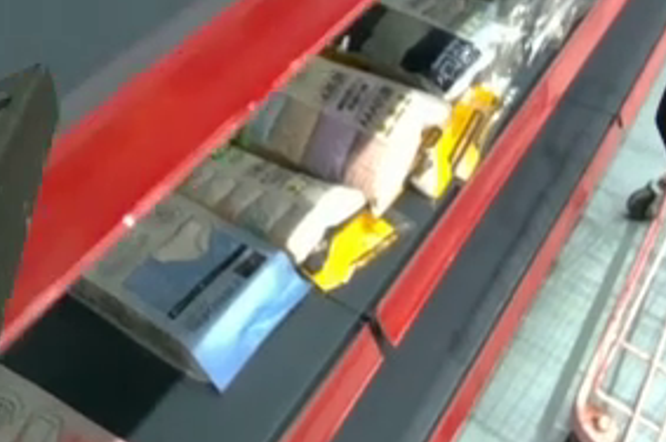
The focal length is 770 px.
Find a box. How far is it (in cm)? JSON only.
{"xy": [194, 285], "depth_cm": 60.2}
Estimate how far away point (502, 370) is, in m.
1.13
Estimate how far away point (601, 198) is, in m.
1.34
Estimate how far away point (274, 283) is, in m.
0.61
